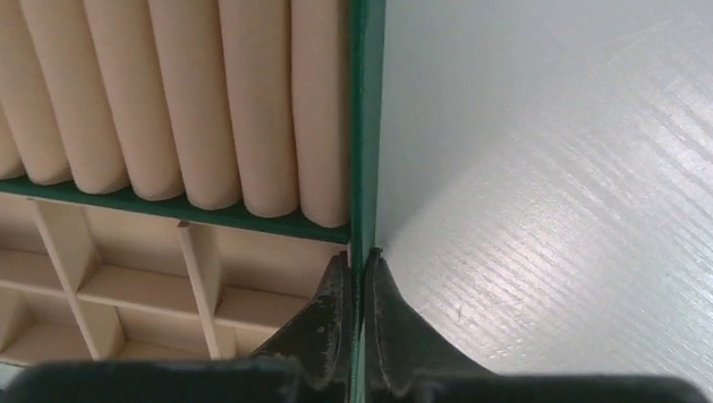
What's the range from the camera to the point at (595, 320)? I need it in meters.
0.147
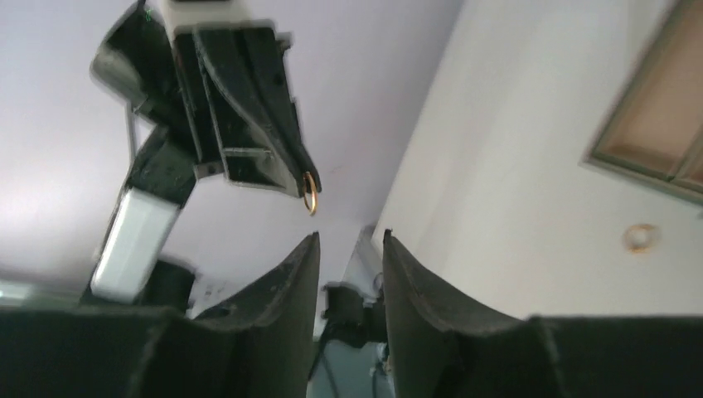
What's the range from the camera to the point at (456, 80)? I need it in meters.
0.609
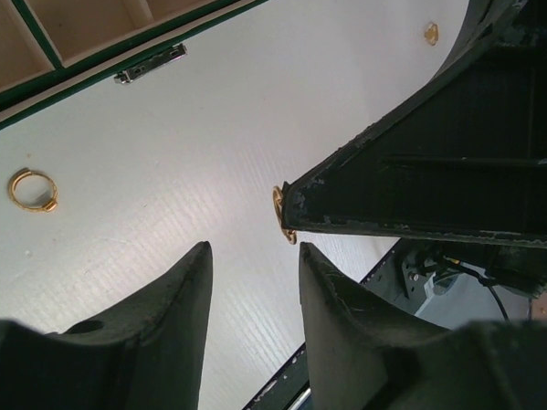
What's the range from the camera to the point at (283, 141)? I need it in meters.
0.315
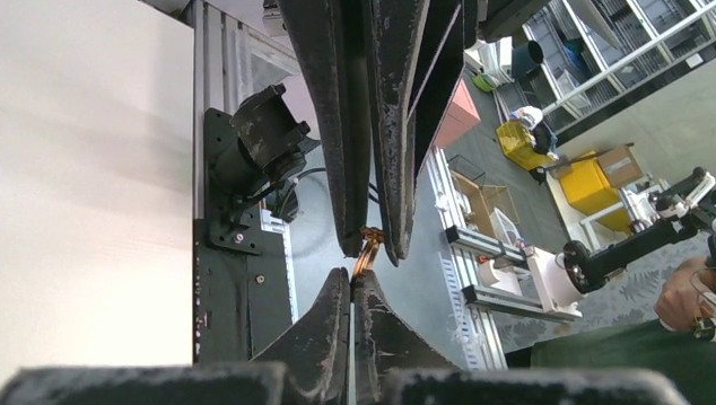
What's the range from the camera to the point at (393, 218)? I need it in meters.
0.132
